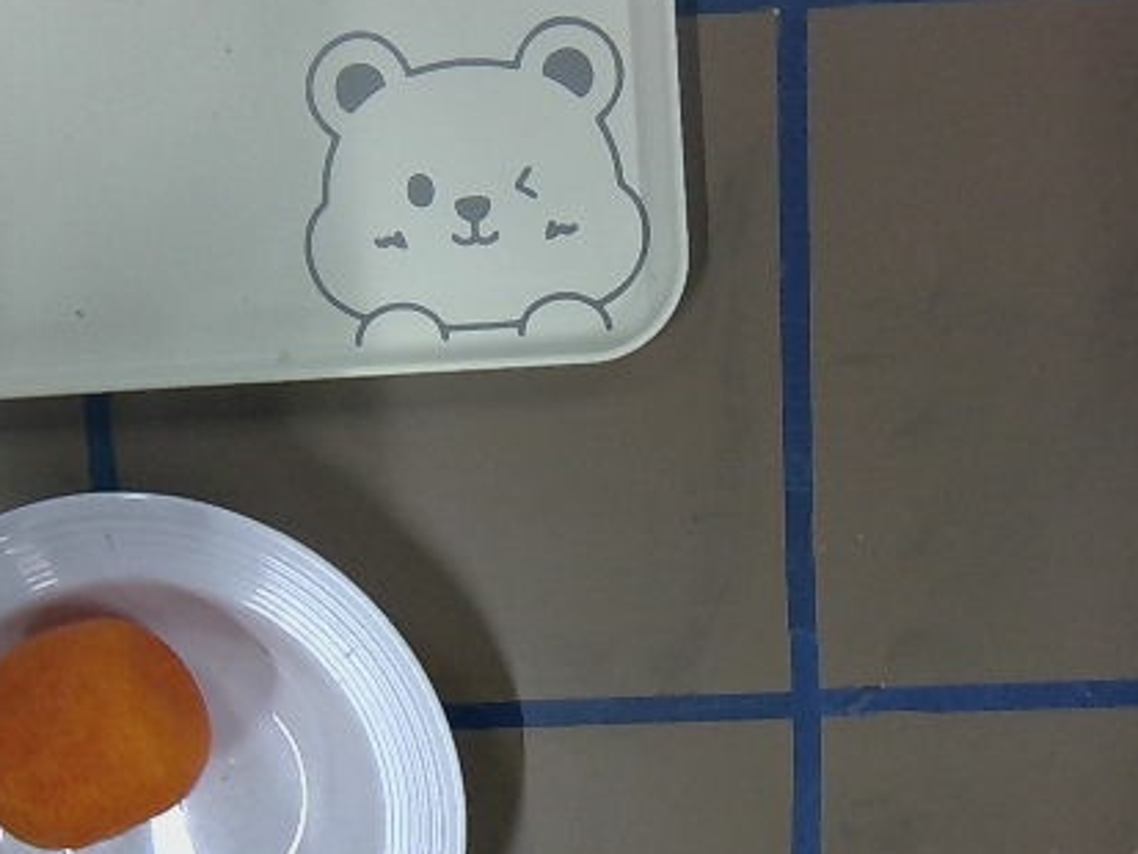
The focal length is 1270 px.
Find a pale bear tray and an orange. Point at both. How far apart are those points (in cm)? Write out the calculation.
Pale bear tray: pixel (64, 166), depth: about 42.8 cm
Orange: pixel (95, 712), depth: about 39.9 cm
Difference in the image plane: about 18.3 cm
Depth difference = 42.8 - 39.9 = 2.9 cm
Distance = sqrt(difference in the image plane^2 + depth difference^2) = sqrt(18.3^2 + 2.9^2) = 18.5 cm
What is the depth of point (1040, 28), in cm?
41.6
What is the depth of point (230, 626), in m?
0.44
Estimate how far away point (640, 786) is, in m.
0.46
